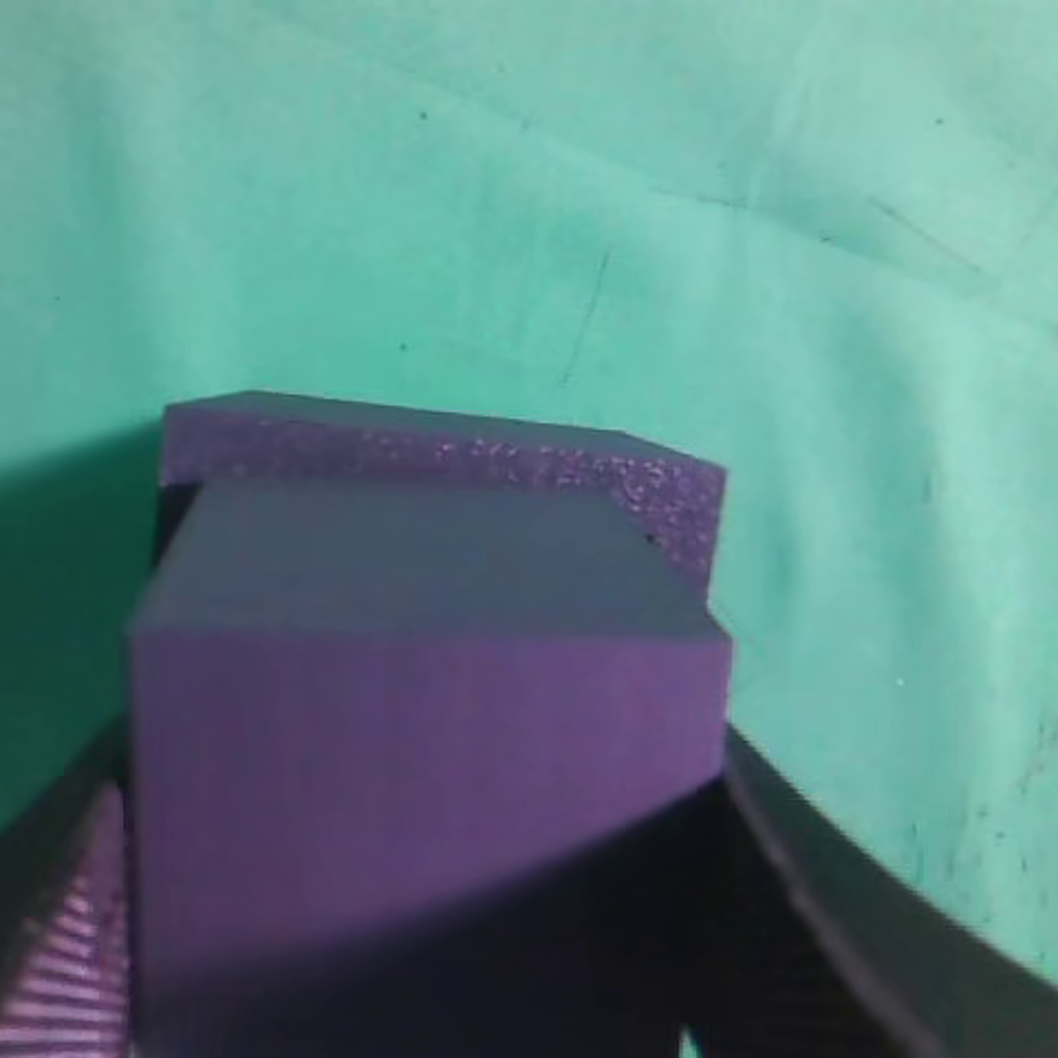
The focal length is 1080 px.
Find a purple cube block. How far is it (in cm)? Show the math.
Pixel: (413, 693)
Opposite edges: (134, 751), (721, 742)
Size in the image = √((721 − 134)² + (751 − 742)²) = 587 px
Real size ≈ 5.3 cm
Distance = focal length × real size / size in the image = 1080 × 5.3 / 587 = 9.8 cm
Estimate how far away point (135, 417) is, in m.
0.234
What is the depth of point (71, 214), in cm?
22.9
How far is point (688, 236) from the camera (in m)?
0.231
